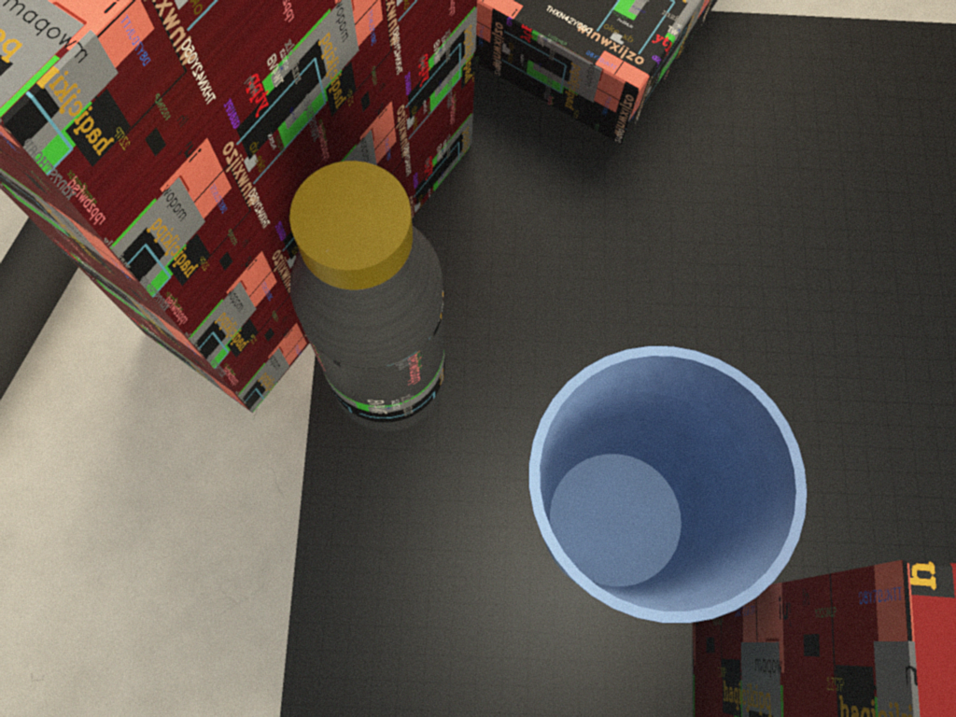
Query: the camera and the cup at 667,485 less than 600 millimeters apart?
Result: yes
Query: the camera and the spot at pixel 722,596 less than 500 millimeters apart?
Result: yes
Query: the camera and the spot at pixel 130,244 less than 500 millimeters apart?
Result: yes
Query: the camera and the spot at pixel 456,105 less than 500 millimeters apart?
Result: yes
